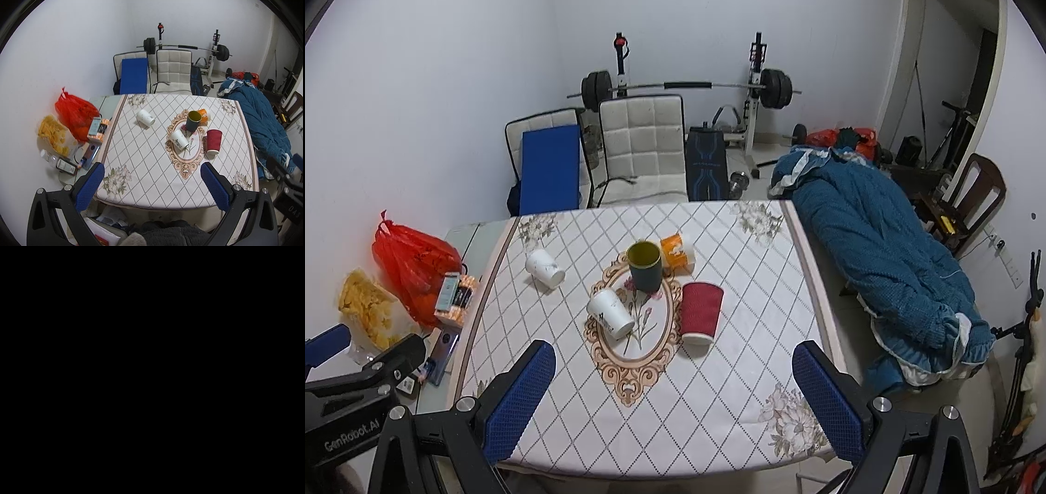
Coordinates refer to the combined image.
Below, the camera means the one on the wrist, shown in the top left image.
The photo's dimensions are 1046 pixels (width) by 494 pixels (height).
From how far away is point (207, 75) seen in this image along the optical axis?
2.041m

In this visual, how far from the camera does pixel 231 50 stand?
1.569 m

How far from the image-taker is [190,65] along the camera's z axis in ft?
3.688

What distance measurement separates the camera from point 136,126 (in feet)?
2.149

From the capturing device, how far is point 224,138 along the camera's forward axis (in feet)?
1.856

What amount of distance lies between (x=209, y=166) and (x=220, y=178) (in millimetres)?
20

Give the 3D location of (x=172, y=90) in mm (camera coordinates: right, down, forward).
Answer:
(228, -436, 1261)

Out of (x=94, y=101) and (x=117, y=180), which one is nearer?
(x=117, y=180)

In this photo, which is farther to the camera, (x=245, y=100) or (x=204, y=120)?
(x=245, y=100)

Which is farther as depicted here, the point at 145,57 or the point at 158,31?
the point at 158,31

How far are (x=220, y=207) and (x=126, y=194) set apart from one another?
19.07 inches

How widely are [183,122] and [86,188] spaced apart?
623 mm

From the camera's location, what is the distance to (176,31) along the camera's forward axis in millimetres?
1512

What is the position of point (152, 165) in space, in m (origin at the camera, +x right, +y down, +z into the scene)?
(-0.001, 0.174, 0.527)

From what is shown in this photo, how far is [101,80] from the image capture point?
97.7cm

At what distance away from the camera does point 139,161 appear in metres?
0.543

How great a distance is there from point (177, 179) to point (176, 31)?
224.7 centimetres
